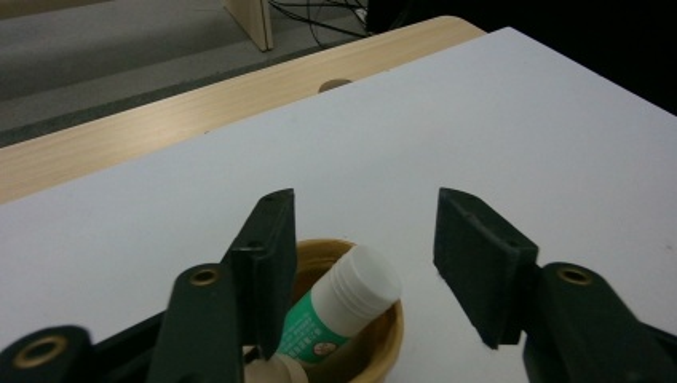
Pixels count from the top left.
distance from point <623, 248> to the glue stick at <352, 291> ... 23.1cm
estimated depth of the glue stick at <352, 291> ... 12.5cm
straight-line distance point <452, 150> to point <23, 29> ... 229.3cm
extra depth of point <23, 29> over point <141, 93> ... 27.4cm
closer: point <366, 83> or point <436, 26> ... point <366, 83>
